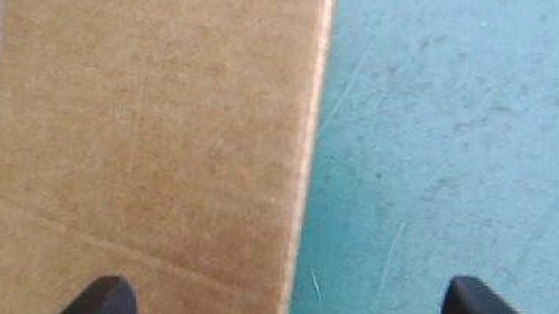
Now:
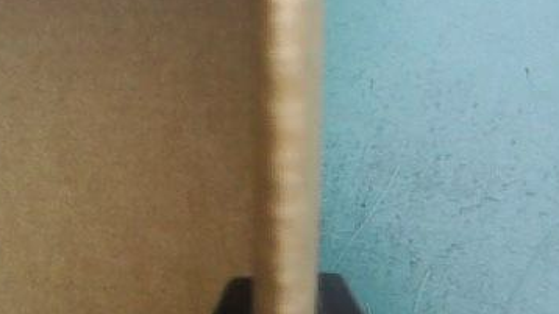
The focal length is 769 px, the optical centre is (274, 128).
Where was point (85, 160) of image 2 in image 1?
out of view
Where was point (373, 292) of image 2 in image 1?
[324, 253]
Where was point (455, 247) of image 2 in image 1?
[445, 184]
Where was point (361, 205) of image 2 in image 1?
hidden
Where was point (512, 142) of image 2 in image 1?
[540, 20]
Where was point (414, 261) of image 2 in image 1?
[385, 206]
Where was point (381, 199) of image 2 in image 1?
[337, 110]
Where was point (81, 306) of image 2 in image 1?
out of view
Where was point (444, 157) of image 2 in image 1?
[434, 42]
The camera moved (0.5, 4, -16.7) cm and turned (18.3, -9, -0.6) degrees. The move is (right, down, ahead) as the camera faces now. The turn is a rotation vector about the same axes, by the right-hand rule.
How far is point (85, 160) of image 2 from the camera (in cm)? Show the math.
In image 1: out of view, so can't triangulate
Estimated depth ≈ 18.9 cm
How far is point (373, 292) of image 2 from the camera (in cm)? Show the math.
In image 1: (324, 253)
Lens distortion: small
Without the rotation = (324, 253) rotated by (-18.3, 9, 0.6) degrees = (459, 538)
Shift in y = 538 − 292 = 246 px
Pixels from centre = 538 − 128 = 410 px
Depth = (focal length × move down − pixels from centre × move ahead) ÷ shift = (769 × 4 − 410 × (-16.7)) ÷ 246 = (3076 − (-6847)) ÷ 246 = 9923 ÷ 246 = 40.3 cm
